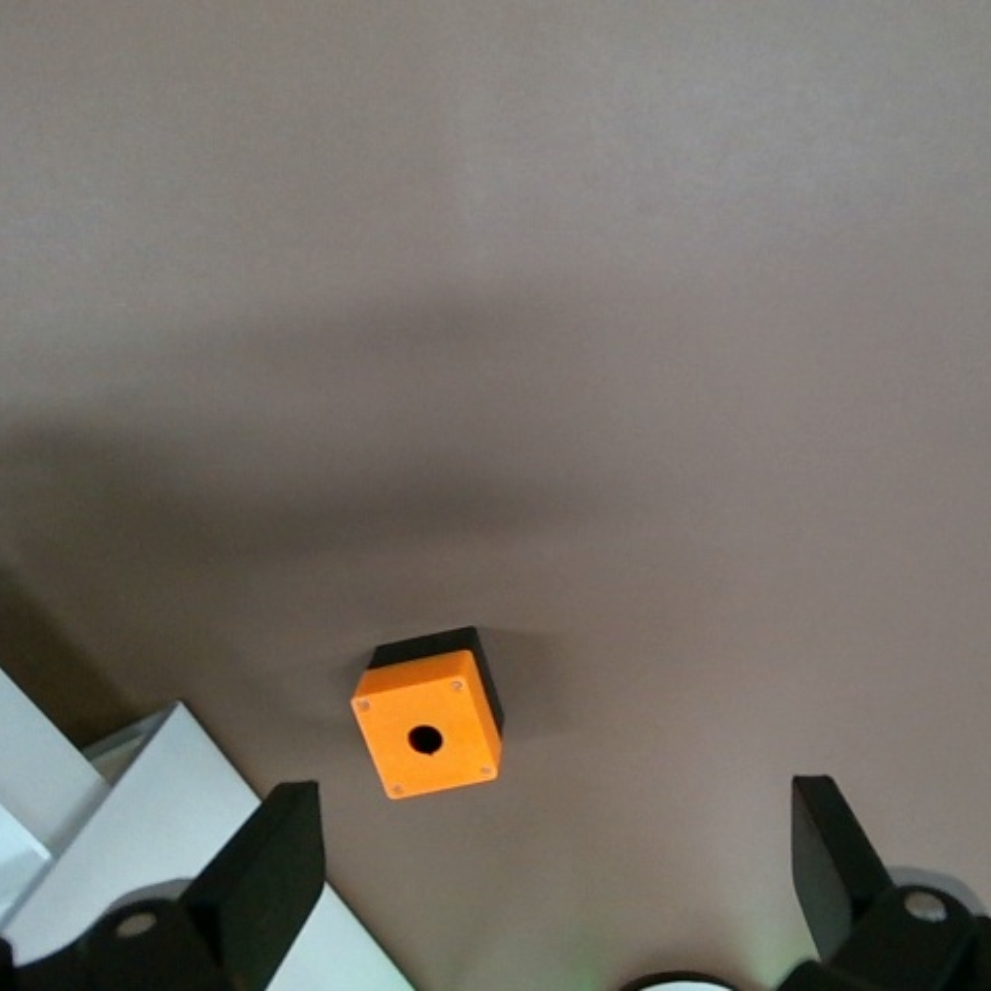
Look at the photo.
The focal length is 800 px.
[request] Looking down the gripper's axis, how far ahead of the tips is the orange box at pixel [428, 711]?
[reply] In the pointing direction, the distance still to close between the jaws and the orange box at pixel [428, 711] is 12.2 in.
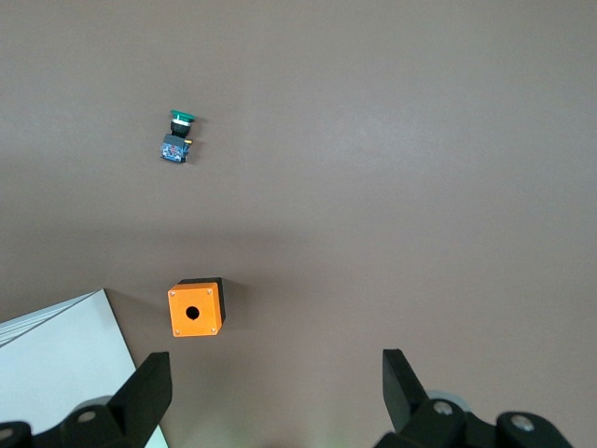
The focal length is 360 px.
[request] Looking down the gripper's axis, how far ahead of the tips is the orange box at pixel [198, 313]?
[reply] In the pointing direction, the distance still to close between the jaws and the orange box at pixel [198, 313] is 15.8 in.
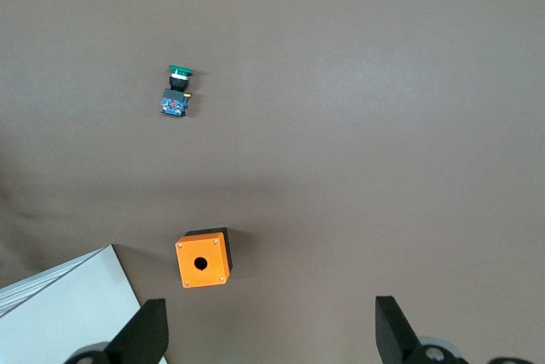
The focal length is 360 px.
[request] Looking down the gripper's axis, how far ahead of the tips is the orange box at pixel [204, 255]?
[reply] In the pointing direction, the distance still to close between the jaws and the orange box at pixel [204, 255] is 15.6 in.
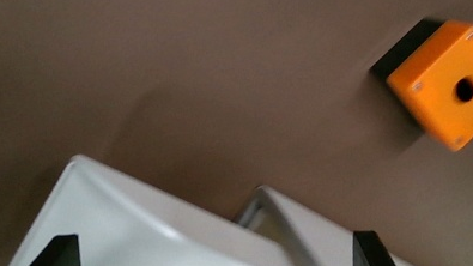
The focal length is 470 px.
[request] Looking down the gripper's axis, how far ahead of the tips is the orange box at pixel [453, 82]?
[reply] In the pointing direction, the distance still to close between the jaws and the orange box at pixel [453, 82] is 7.8 in.
